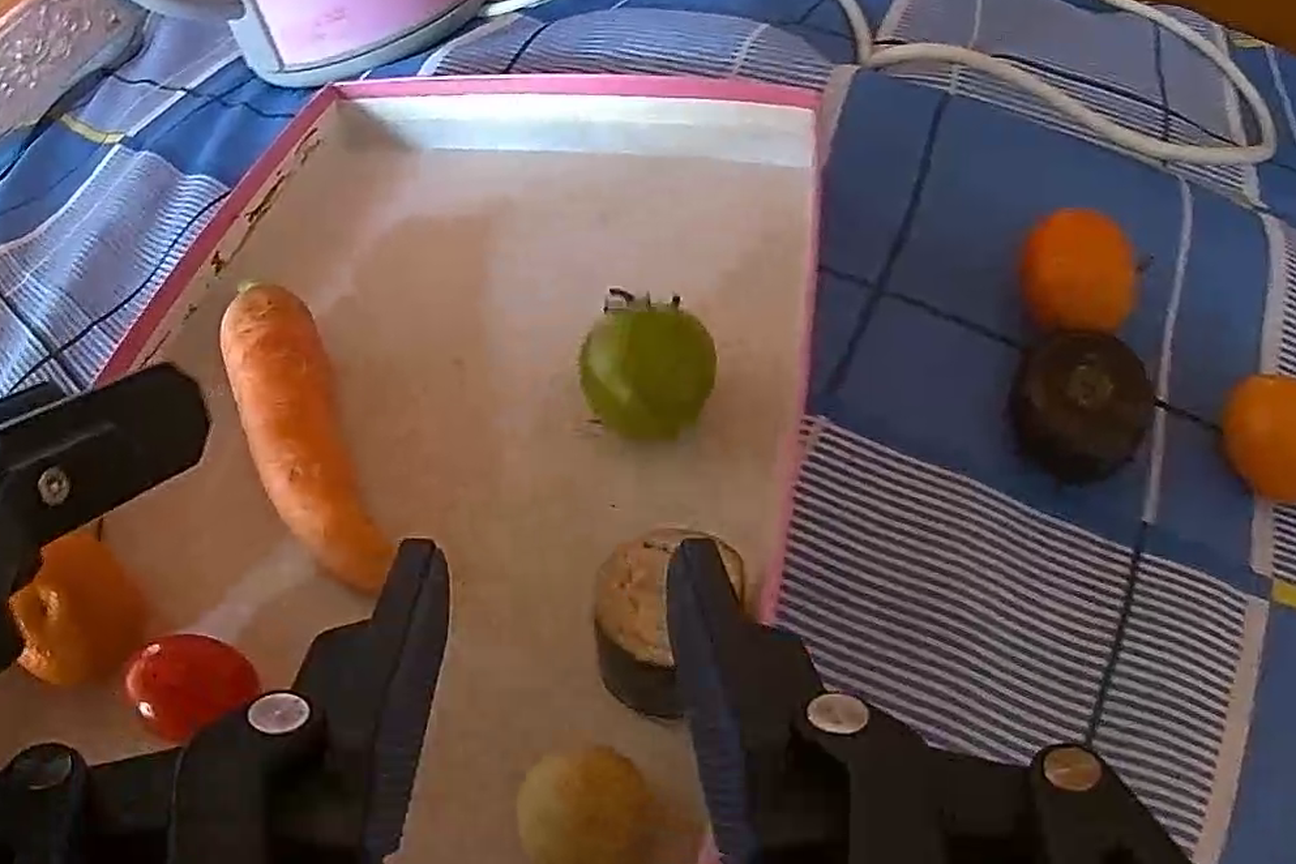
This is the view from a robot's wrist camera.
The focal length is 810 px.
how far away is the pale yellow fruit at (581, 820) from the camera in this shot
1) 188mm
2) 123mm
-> 2
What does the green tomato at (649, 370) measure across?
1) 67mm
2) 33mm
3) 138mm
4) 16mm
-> 2
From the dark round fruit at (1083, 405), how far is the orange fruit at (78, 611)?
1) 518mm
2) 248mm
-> 2
